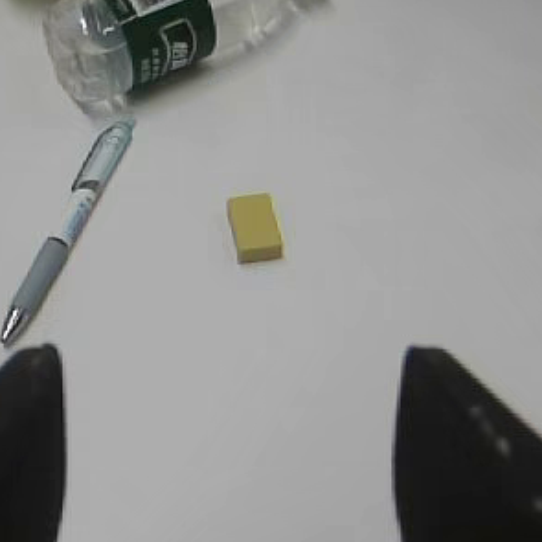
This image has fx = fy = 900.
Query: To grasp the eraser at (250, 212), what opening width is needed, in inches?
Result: about 0.8 inches
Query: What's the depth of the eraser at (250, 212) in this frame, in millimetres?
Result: about 434 millimetres
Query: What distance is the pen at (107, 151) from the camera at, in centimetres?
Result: about 47.2 centimetres
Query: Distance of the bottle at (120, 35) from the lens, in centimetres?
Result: about 46.5 centimetres
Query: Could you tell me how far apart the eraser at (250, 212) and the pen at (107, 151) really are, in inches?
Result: about 3.5 inches
